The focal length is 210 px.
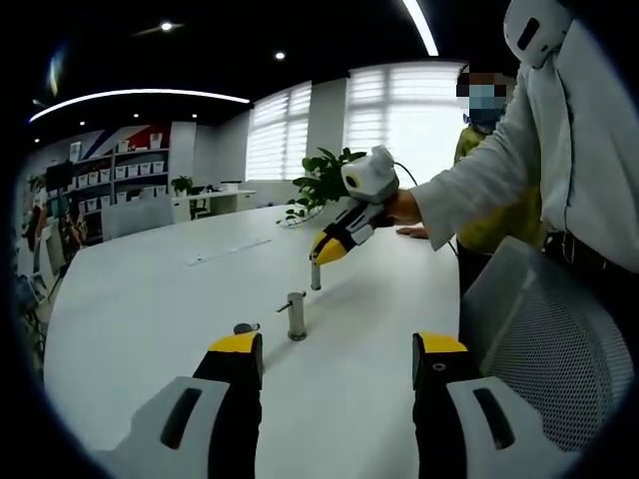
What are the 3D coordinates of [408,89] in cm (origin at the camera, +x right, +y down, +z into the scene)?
(93.5, -194.0, 201.9)

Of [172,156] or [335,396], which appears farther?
[172,156]

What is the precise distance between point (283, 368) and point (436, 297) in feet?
1.018

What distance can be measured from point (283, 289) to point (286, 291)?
0.037 feet

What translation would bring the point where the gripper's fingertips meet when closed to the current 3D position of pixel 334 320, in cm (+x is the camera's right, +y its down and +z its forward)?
(-0.3, 5.8, 18.7)

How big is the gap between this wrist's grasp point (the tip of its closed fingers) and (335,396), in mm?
113

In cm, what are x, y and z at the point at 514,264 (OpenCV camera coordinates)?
(29.2, 3.5, 24.9)

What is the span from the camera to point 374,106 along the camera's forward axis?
7.589 ft

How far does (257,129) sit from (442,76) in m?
3.467

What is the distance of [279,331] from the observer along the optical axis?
26.8 centimetres

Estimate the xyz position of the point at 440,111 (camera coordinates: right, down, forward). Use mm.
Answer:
(1255, -1561, 1906)

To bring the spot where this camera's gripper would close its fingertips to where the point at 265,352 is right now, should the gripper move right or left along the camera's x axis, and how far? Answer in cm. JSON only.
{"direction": "left", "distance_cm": 8.9}

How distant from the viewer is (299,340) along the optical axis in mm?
254

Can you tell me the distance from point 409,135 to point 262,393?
267.4 centimetres

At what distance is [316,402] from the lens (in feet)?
0.541

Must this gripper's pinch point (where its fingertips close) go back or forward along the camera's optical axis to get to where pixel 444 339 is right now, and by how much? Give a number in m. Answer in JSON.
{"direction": "back", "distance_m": 0.023}

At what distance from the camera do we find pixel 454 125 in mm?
1867

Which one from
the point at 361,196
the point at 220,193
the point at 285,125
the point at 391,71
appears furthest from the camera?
the point at 285,125

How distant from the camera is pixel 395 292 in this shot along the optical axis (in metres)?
0.392

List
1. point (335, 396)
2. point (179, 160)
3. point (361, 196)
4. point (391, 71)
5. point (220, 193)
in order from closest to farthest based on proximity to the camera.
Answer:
point (335, 396) < point (361, 196) < point (391, 71) < point (220, 193) < point (179, 160)

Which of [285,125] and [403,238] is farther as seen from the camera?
[285,125]

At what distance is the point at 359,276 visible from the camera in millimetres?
456

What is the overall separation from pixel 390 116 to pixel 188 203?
285.5 cm

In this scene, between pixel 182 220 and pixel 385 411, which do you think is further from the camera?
pixel 182 220

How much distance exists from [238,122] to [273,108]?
1.169 metres

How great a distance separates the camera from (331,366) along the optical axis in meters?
0.215

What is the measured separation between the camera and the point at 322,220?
103.9cm
